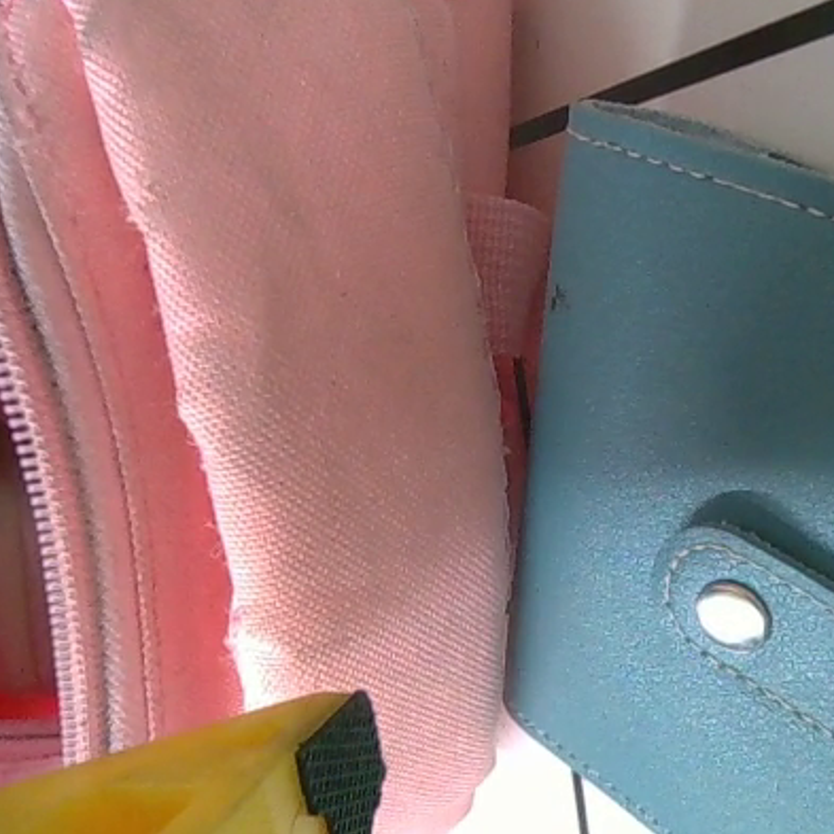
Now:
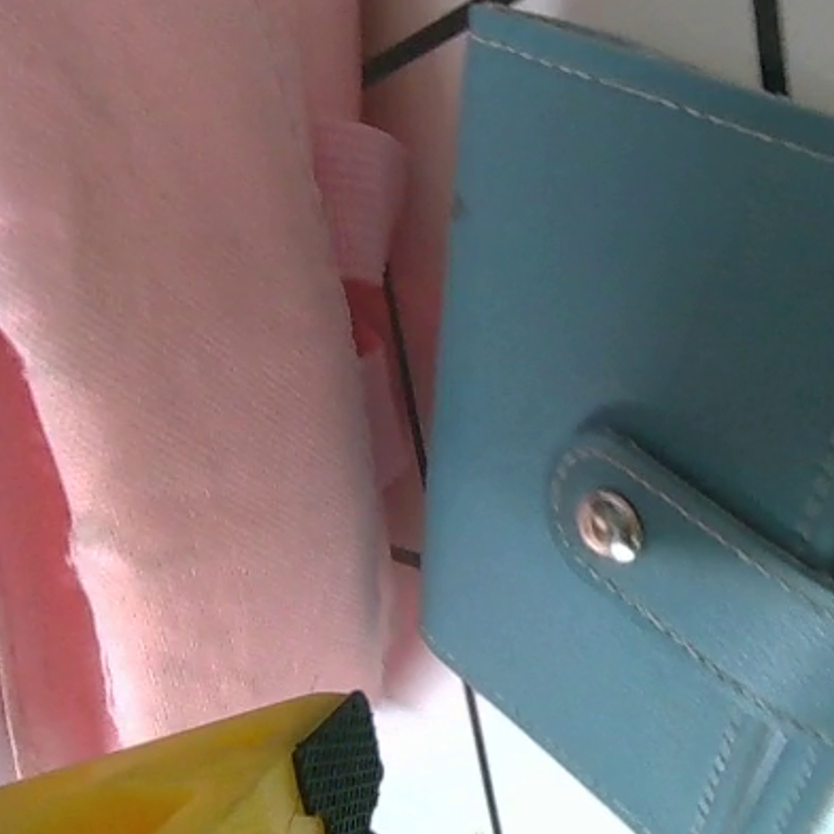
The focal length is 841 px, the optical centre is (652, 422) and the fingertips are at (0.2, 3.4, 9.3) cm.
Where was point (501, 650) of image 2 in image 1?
[603, 729]
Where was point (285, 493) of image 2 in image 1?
[433, 580]
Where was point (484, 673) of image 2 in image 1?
[583, 752]
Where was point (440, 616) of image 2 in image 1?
[532, 692]
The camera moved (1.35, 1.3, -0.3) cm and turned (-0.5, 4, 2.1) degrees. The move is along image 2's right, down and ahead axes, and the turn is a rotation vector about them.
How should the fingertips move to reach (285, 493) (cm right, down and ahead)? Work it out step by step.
Match in image 1: (433, 580)
Lens distortion: small
Without the rotation = (433, 580) rotated by (0.5, -4, -2.1) degrees = (375, 585)
Parallax in y = 585 - 493 = 92 px
Pixels from centre = 585 - 422 = 163 px
Depth = (focal length × move down - pixels from centre × move ahead) / parallax = (841 × 1.3 - 163 × (-0.3)) / 92 = (1093.3 - (-48.9)) / 92 = 1142.2 / 92 = 12.4 cm
Right of the camera = (x - centre x) × depth / focal length = (285 - 652) × 12.4 / 841 = -5.4 cm
Down from the camera = (y - centre y) × depth / focal length = (493 - 422) × 12.4 / 841 = 1.0 cm
From the fingertips = (right, down, depth) - fingertips = (-5.4, 1.0, 12.4) - (0.2, 3.4, 9.3) = (-5.6, -2.4, 3.1) cm
Between the fingers? no
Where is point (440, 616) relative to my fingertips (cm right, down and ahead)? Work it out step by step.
Match in image 1: (532, 692)
Lens distortion: small
Without the rotation = (532, 692) rotated by (0.5, -4, -2.1) degrees = (482, 692)
Parallax in y = 692 - 616 = 76 px
Pixels from centre = 692 - 422 = 270 px
Depth = (focal length × move down - pixels from centre × move ahead) / parallax = (841 × 1.3 - 270 × (-0.3)) / 76 = (1093.3 - (-81)) / 76 = 1174.3 / 76 = 15.5 cm
Right of the camera = (x - centre x) × depth / focal length = (440 - 652) × 15.5 / 841 = -3.9 cm
Down from the camera = (y - centre y) × depth / focal length = (616 - 422) × 15.5 / 841 = 3.6 cm
From the fingertips = (right, down, depth) - fingertips = (-3.9, 3.6, 15.5) - (0.2, 3.4, 9.3) = (-4.1, 0.2, 6.2) cm
Between the fingers? no
